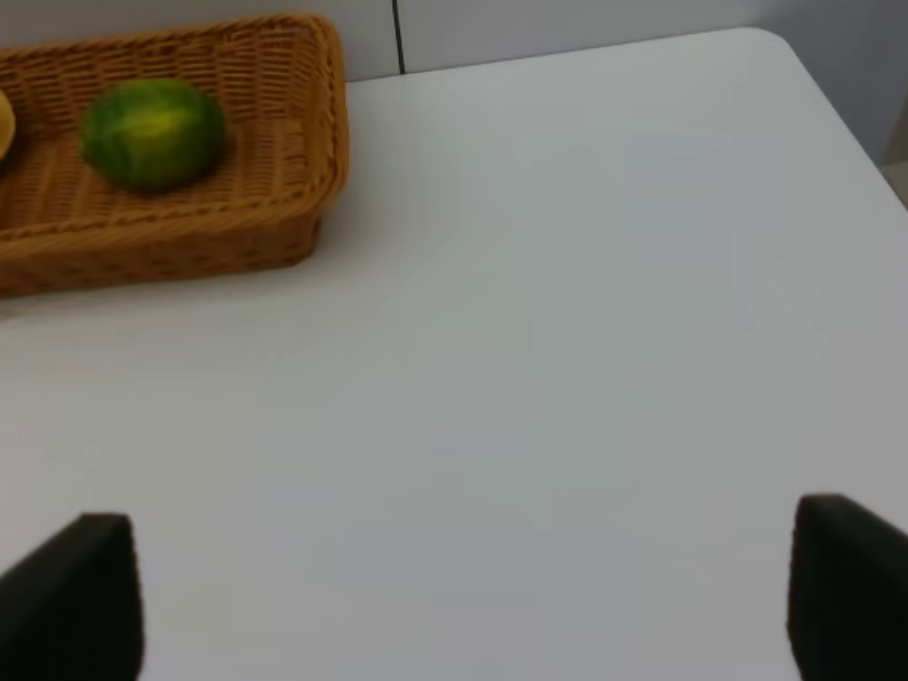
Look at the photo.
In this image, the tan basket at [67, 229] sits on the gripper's left.
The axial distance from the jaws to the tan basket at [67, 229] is 38 centimetres.
